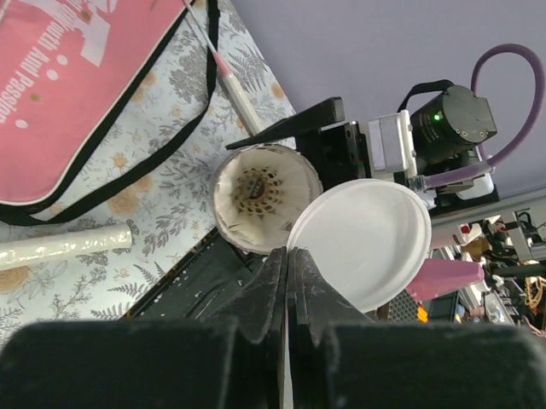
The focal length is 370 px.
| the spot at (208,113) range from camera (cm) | 63.6 |
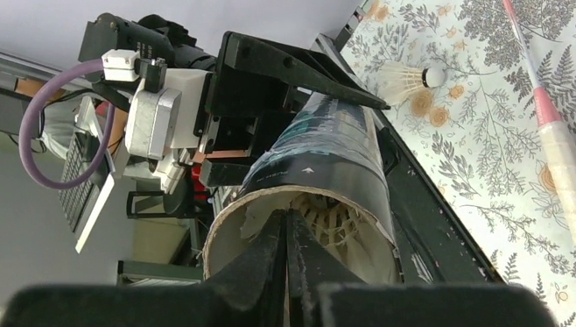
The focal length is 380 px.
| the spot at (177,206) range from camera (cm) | 192.0 |
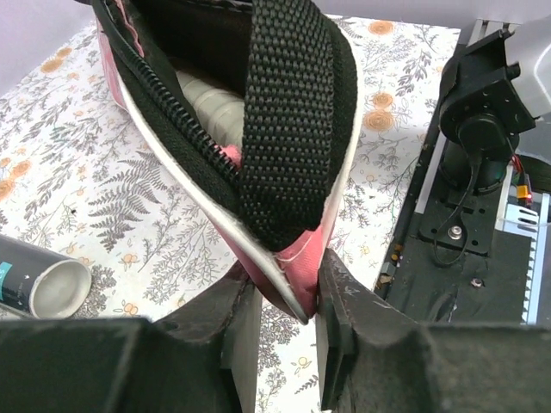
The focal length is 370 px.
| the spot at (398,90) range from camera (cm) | 50.7 |
